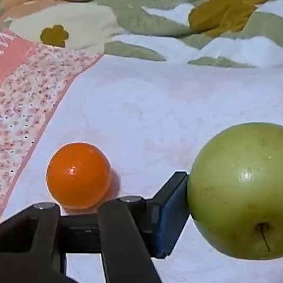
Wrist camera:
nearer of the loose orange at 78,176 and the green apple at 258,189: green apple
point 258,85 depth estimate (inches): 15.4
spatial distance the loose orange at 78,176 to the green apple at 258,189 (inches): 8.9
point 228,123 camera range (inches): 14.5
